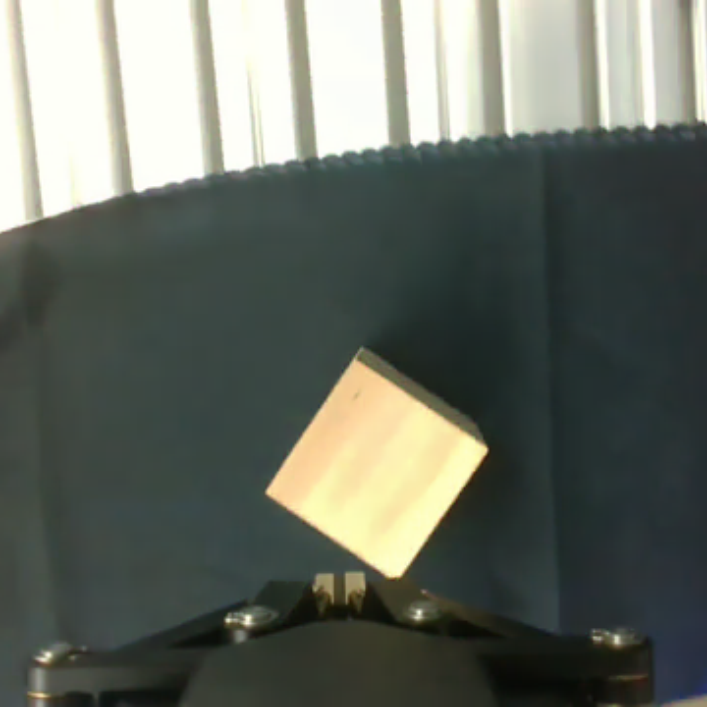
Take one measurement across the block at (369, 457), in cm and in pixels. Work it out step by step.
Real size ~ 5.8 cm
Endpoints: (313, 419), (444, 510)
Apparent size = sqrt((444 - 313)**2 + (510 - 419)**2) = 160 px
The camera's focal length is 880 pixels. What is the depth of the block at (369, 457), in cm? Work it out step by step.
Depth = focal length * real size / apparent size = 880 * 5.8 / 160 = 31.9 cm
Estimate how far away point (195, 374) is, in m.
0.384
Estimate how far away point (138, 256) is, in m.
0.381
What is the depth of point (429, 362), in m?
0.379
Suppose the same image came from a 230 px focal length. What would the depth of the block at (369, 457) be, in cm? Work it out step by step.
Depth = focal length * real size / apparent size = 230 * 5.8 / 160 = 8.3 cm
